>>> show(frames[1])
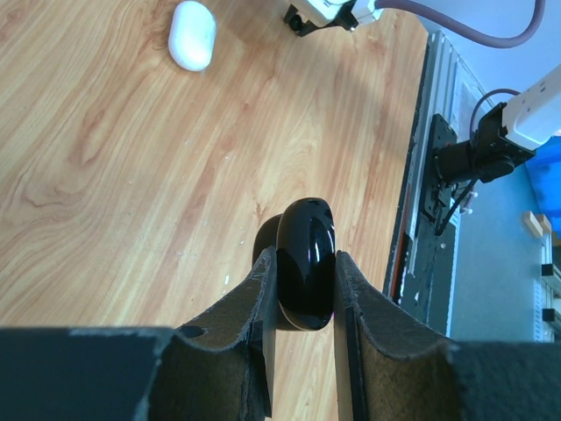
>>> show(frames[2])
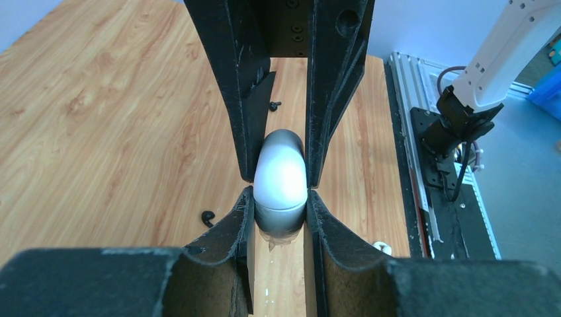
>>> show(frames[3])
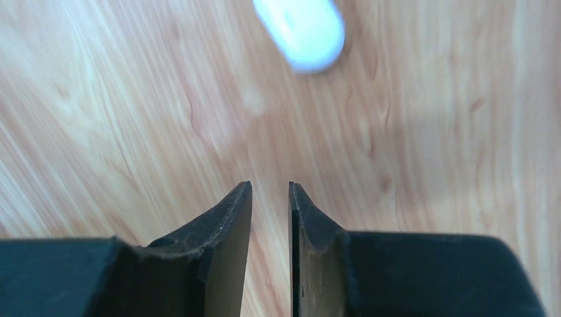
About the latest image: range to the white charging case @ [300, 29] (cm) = 16.1
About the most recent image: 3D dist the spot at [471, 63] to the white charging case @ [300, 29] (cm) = 12.3
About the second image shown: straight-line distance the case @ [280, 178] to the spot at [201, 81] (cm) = 47.2
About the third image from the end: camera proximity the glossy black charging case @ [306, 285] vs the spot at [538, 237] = glossy black charging case @ [306, 285]
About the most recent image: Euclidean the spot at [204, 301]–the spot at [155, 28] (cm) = 17.8
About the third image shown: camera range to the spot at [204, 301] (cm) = 6.8
